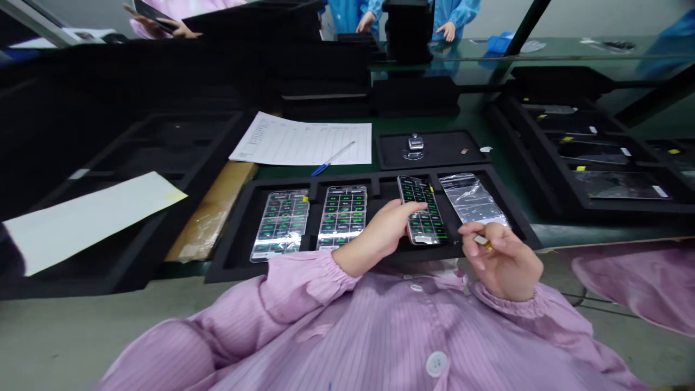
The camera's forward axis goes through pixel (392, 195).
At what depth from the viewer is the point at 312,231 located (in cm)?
29.0

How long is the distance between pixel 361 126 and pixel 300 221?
1.226 ft

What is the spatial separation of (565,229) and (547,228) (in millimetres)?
36

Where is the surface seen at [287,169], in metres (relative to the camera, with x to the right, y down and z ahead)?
(-0.240, -0.080, 0.395)

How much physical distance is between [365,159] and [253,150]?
0.248 metres

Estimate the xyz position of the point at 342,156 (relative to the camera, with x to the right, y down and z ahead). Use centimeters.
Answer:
(-11.8, -12.1, 40.8)

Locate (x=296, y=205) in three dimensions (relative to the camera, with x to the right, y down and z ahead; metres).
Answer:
(-0.178, 0.024, 0.319)

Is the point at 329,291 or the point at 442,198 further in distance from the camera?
the point at 442,198

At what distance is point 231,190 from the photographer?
1.110ft

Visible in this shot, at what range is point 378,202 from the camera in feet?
1.068

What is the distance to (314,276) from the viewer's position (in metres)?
0.174

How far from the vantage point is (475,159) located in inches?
15.09

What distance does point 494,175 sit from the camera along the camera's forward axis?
0.343 m

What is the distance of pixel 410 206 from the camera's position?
22.8 centimetres

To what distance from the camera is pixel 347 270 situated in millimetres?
187

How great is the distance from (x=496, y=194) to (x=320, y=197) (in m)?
0.332

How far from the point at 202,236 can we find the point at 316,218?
18.5 centimetres

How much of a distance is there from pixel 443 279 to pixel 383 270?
14.3 centimetres

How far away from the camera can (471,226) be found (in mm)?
206
